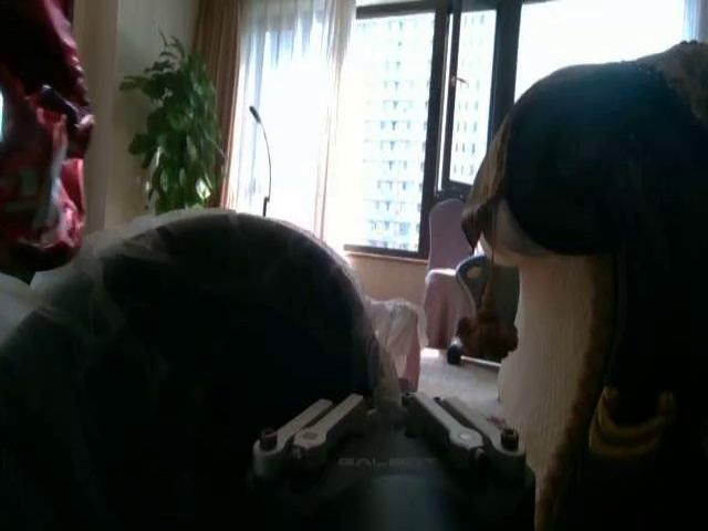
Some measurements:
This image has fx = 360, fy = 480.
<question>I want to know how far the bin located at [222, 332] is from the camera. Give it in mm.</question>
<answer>~216 mm</answer>
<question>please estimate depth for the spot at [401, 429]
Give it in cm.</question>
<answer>~18.6 cm</answer>
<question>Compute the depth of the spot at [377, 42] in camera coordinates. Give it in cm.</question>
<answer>~344.2 cm</answer>
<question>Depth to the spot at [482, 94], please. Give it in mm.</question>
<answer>~3137 mm</answer>
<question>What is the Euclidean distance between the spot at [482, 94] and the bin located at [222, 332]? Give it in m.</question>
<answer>~3.373 m</answer>
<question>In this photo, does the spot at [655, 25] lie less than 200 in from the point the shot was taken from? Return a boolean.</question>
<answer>true</answer>
